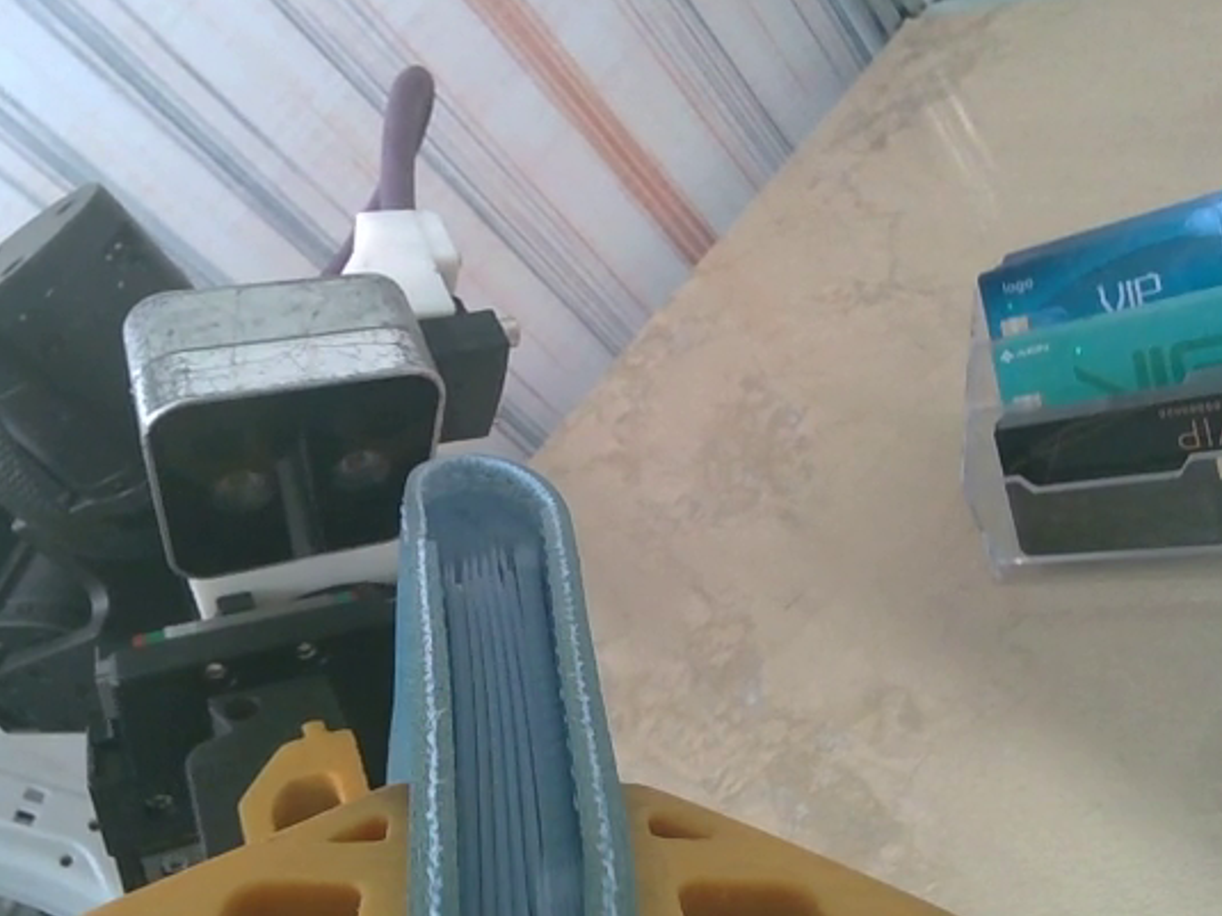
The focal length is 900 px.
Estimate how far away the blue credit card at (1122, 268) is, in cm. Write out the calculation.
Real span ~ 3.4 cm
Edge pixels: (1111, 225), (1132, 307)
Apparent span = sqrt((1132 - 1111)**2 + (307 - 225)**2) = 85 px
Distance from the camera = focal length * real span / apparent span = 900 * 3.4 / 85 = 36.0 cm
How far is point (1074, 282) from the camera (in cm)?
36.4
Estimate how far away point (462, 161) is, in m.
0.70
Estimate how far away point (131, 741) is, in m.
0.16
